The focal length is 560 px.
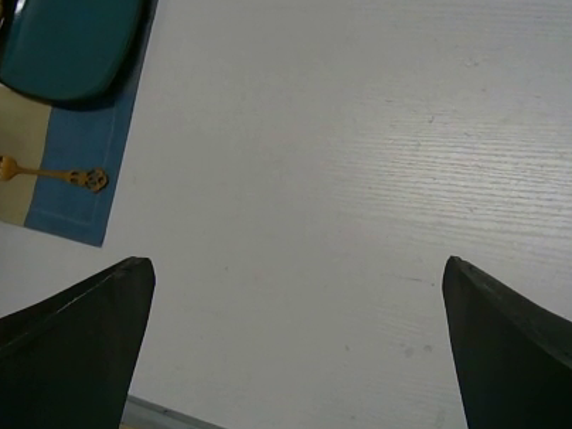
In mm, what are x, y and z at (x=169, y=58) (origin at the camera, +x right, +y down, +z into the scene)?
(-118, -159, 571)

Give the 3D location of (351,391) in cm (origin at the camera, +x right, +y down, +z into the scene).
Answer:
(5.2, 14.0, 43.8)

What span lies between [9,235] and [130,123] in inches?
7.71

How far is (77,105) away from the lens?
61.3cm

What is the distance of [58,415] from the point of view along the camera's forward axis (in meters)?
0.099

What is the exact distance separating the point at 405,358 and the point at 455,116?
7.65 inches

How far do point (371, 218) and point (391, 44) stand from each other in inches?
5.93

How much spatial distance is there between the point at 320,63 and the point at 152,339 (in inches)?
11.76

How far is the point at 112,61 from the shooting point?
22.65 inches

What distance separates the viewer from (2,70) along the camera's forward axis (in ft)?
2.125

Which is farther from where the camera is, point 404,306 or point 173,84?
point 173,84

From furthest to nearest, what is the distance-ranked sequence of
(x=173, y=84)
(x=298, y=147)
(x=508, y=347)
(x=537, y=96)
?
(x=173, y=84) → (x=298, y=147) → (x=537, y=96) → (x=508, y=347)

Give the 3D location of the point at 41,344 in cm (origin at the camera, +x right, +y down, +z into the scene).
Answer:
(-4.0, 2.1, 9.2)

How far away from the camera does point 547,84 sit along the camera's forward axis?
16.01 inches

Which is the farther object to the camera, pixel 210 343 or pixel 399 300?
pixel 210 343

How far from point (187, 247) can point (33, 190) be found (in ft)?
0.711

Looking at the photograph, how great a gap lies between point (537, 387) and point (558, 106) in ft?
1.209

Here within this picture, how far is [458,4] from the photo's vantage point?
0.447m

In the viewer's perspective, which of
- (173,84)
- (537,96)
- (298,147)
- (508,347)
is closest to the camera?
(508,347)

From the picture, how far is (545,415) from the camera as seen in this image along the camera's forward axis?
0.086m

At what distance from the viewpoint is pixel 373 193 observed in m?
0.454

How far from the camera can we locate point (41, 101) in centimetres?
63.5

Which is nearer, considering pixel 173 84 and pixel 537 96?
pixel 537 96
